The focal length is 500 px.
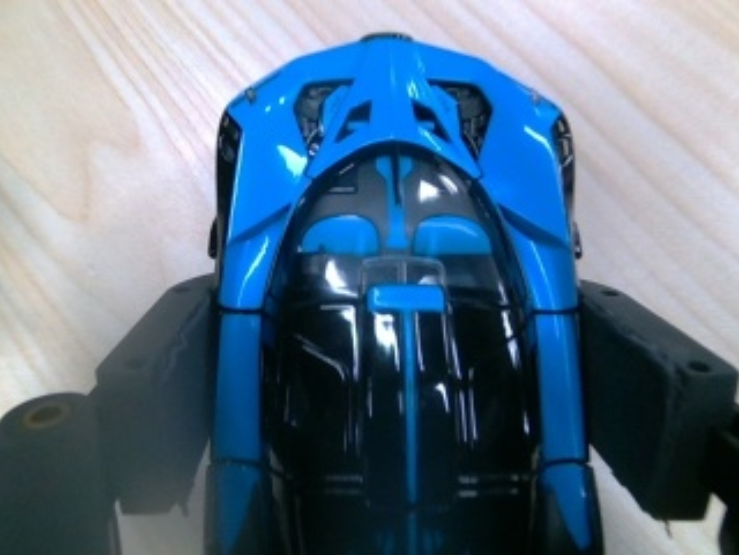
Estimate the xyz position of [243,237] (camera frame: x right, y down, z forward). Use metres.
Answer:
(-0.020, -0.006, 0.079)

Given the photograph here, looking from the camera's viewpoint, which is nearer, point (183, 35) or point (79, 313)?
point (79, 313)

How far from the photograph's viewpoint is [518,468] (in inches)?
2.91

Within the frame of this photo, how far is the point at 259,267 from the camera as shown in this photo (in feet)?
0.26

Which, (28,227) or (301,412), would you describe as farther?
(28,227)

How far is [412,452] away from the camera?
7.1cm

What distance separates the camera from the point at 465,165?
0.266ft

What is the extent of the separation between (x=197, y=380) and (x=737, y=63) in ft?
0.53

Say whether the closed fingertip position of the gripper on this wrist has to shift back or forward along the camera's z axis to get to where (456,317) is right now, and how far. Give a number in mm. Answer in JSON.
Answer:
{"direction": "back", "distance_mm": 37}

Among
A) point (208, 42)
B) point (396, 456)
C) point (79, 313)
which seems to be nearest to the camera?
point (396, 456)

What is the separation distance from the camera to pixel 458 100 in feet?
0.28

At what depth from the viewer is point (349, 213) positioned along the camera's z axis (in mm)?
80

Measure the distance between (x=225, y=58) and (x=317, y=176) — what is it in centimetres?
8.1

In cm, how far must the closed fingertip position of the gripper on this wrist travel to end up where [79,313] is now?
7.2

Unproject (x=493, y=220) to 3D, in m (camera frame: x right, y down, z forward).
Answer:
(0.019, -0.009, 0.080)

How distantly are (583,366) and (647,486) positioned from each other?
0.060ft

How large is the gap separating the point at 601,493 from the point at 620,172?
7.7 centimetres

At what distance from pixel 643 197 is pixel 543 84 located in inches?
1.57

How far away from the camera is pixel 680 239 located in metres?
0.12

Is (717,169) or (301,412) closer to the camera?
(301,412)

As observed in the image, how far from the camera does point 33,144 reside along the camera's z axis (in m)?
0.13

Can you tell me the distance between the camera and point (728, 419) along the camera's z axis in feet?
0.21

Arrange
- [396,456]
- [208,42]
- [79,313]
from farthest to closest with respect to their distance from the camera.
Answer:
[208,42] > [79,313] > [396,456]

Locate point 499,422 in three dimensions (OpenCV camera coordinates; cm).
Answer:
(1.9, 2.1, 7.5)

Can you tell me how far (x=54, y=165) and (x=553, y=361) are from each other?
12.9 centimetres

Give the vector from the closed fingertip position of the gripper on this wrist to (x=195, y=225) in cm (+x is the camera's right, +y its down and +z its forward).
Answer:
(-4.6, -1.9, 1.0)

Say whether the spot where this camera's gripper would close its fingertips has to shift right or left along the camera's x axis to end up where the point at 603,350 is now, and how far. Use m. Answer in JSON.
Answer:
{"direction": "right", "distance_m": 0.033}
